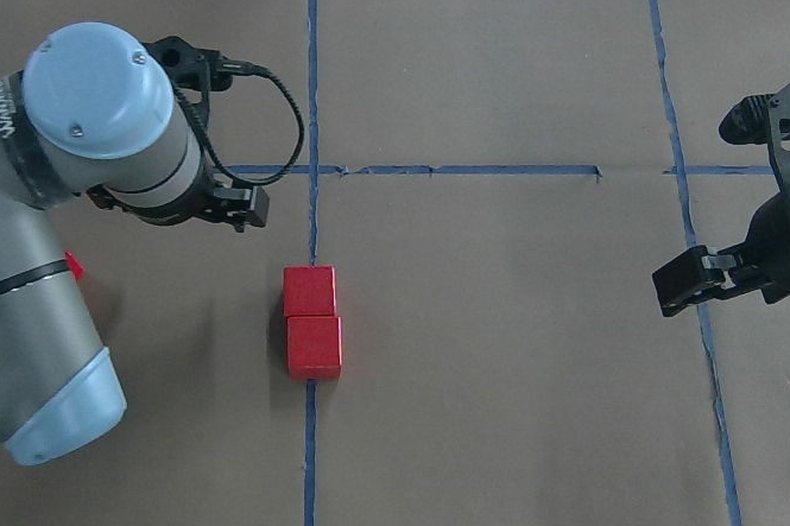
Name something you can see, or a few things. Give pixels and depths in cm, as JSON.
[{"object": "red block", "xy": [308, 289], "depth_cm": 79.5}, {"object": "red block from side", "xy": [314, 342], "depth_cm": 77.9}]
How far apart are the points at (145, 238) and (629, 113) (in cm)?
54.9
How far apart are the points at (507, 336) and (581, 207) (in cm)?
17.3
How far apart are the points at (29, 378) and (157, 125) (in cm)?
16.8
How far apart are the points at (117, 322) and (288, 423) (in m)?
0.201
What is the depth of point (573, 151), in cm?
90.7
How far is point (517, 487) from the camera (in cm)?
78.5
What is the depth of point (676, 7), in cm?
97.7
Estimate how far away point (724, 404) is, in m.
0.814
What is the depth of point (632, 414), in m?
0.805
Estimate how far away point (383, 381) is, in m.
0.817
